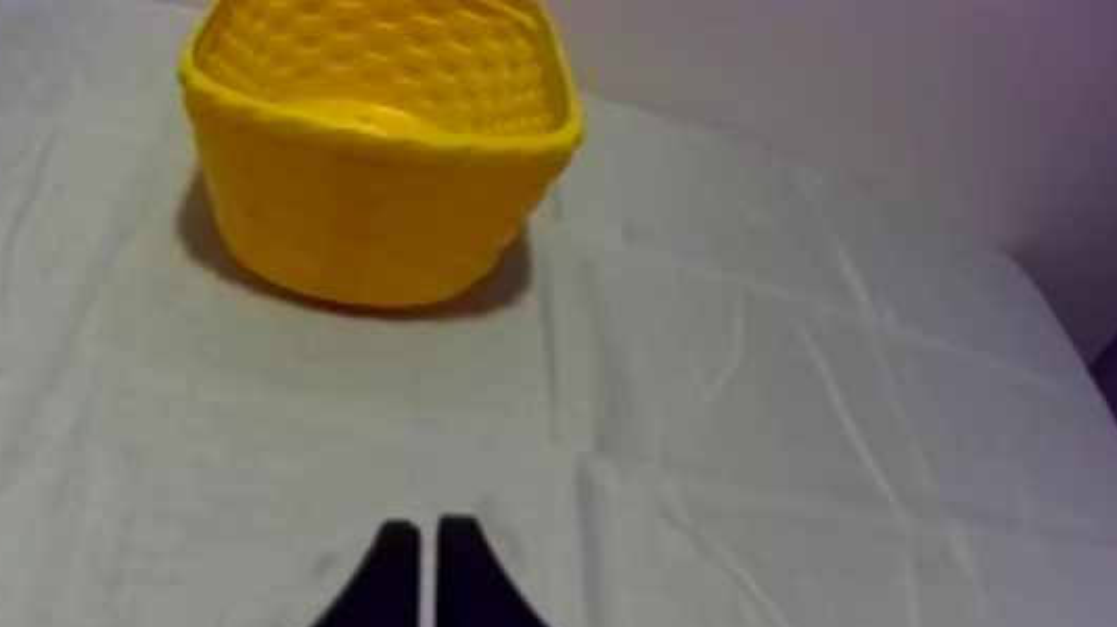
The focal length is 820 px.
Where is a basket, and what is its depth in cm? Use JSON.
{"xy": [379, 155], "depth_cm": 29.7}
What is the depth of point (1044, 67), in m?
0.541
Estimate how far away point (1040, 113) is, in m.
0.572
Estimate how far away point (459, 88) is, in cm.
47.5
